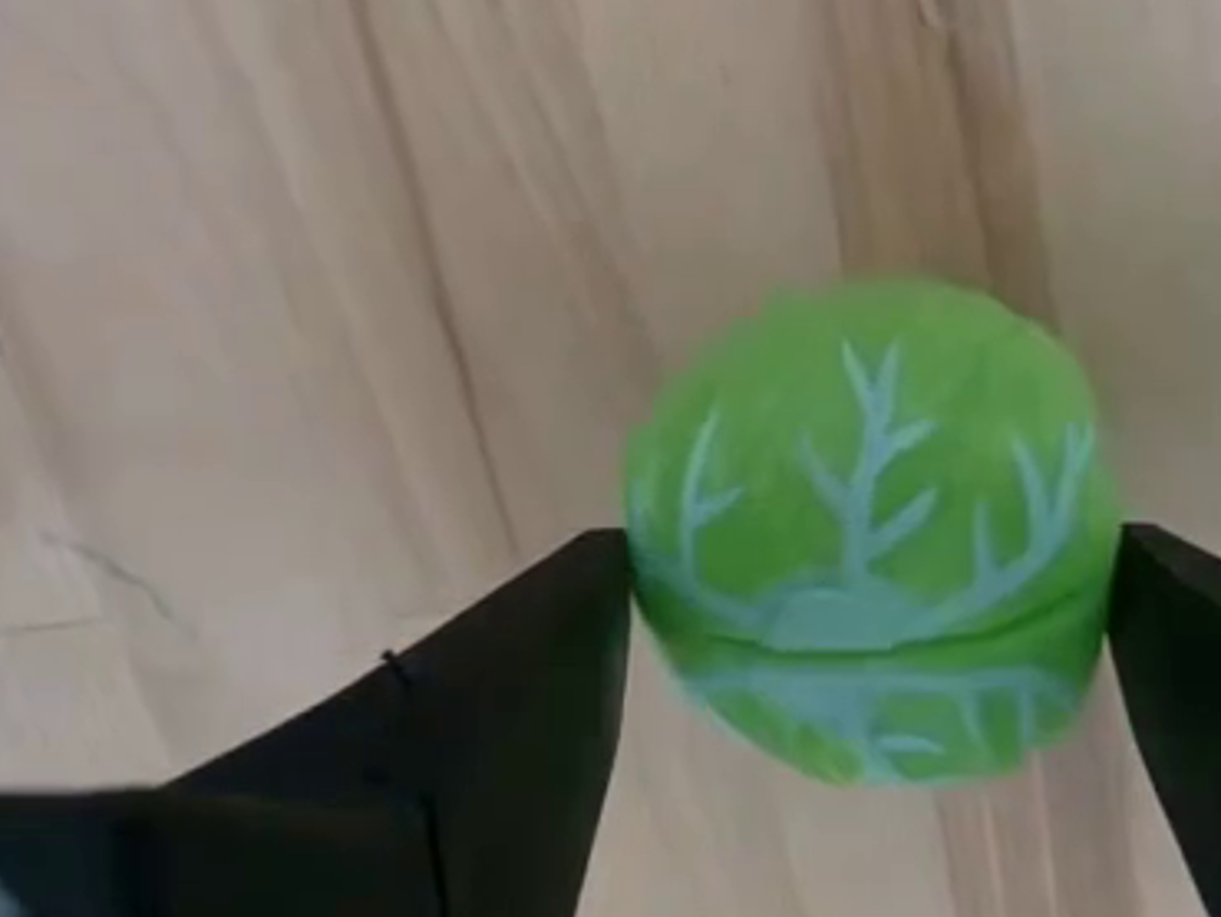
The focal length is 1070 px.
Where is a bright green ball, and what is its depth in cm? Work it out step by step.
Position in the image: (872, 509)
Opposite edges: (858, 285), (887, 782)
Span in the image = sqrt((887 - 858)**2 + (782 - 285)**2) = 498 px
Real span ~ 4.6 cm
Depth = focal length * real span / span in the image = 1070 * 4.6 / 498 = 9.9 cm
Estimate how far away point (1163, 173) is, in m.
0.114
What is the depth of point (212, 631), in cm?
15.4
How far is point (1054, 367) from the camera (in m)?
0.097
